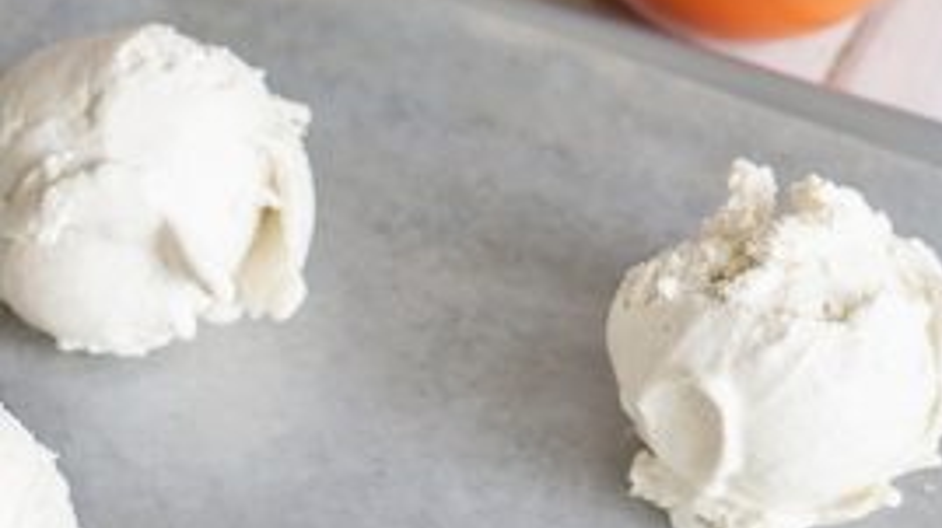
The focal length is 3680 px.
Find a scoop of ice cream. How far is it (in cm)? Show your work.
Pixel: (793, 365)
Endpoints: (635, 494), (929, 250)
Size in the image = sqrt((929 - 635)^2 + (494 - 250)^2) = 382 px
Real size: about 8.1 cm
Distance = focal length * real size / size in the image = 3680 * 8.1 / 382 = 78.0 cm
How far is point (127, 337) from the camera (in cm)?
81.1
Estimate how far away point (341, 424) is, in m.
0.81
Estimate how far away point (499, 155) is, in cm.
85.7
